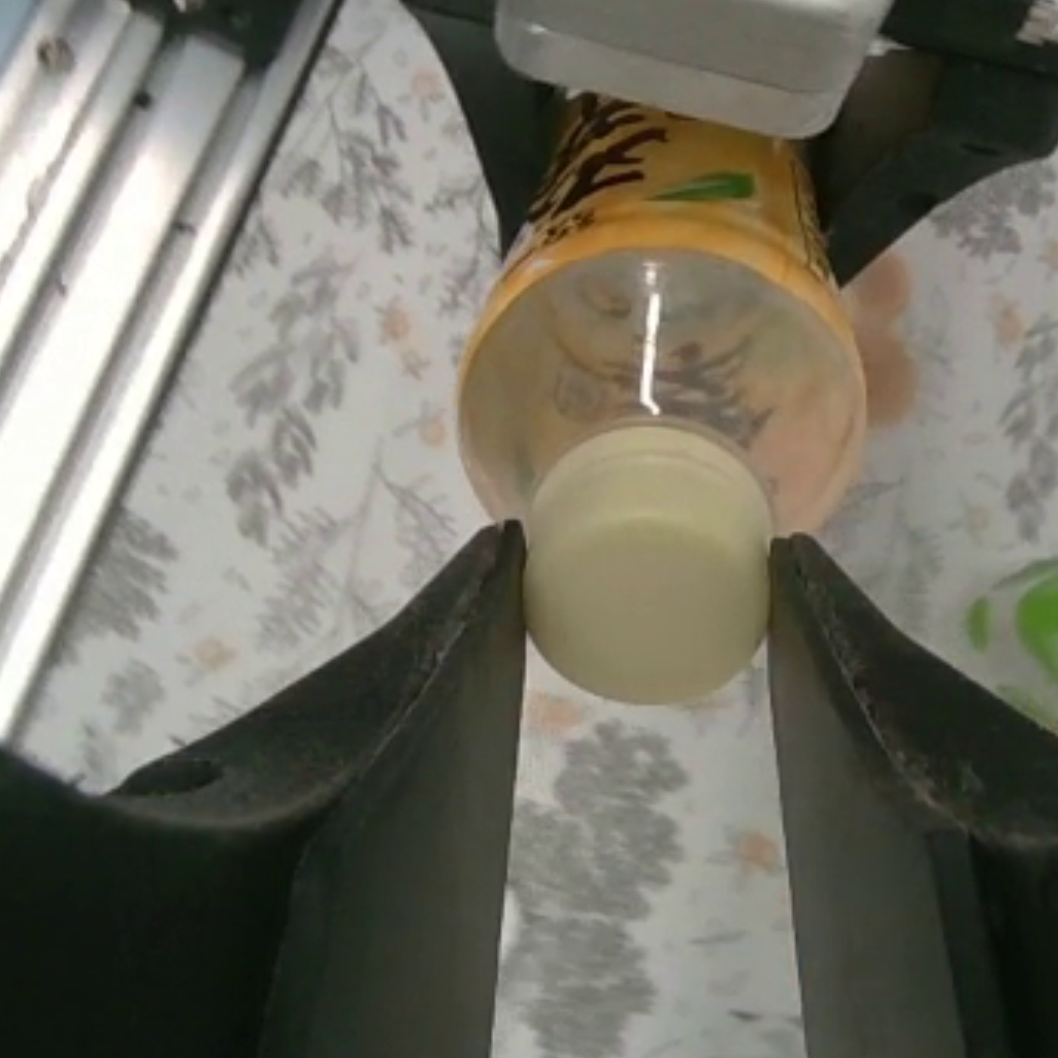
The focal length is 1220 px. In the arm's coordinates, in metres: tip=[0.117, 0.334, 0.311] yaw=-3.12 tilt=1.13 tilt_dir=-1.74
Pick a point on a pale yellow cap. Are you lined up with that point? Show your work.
Pale yellow cap: at (648, 558)
Where the gripper would land if it went straight down: (647, 559)
Error right in the image: about -0.001 m
Error up in the image: about 0.000 m
Image right, in the arm's axes = (cos(yaw), sin(yaw)) = (cos(-3.12), sin(-3.12)) = (-1.000, -0.022)
Image up, in the arm's axes = (-sin(yaw), cos(yaw)) = (0.022, -1.000)
Move = error right * image right + error up * image up = -0.001 * (-1.000, -0.022) + 0.000 * (0.022, -1.000) = (0.001, 0.000) m
New position = tip + move = (0.117, 0.334) + (0.001, 0.000) = (0.118, 0.334) m
Distance to move = sqrt(0.001^2 + 0.000^2) = 0.001 m
Lined up (within 0.02 m)? 0.001 < 0.02, so yes
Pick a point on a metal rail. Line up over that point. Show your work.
Metal rail: at (7, 193)
Where the gripper would land if it went straight down: (647, 559)
Error right in the image: about -0.117 m
Error up in the image: about 0.146 m
Image right, in the arm's axes = (cos(yaw), sin(yaw)) = (cos(-3.12), sin(-3.12)) = (-1.000, -0.022)
Image up, in the arm's axes = (-sin(yaw), cos(yaw)) = (0.022, -1.000)
Move = error right * image right + error up * image up = -0.117 * (-1.000, -0.022) + 0.146 * (0.022, -1.000) = (0.120, -0.143) m
New position = tip + move = (0.117, 0.334) + (0.120, -0.143) = (0.237, 0.191) m
Distance to move = sqrt(0.120^2 + (-0.143)^2) = 0.187 m
Lined up to begin with (within 0.02 m)? 0.187 >= 0.02, so no
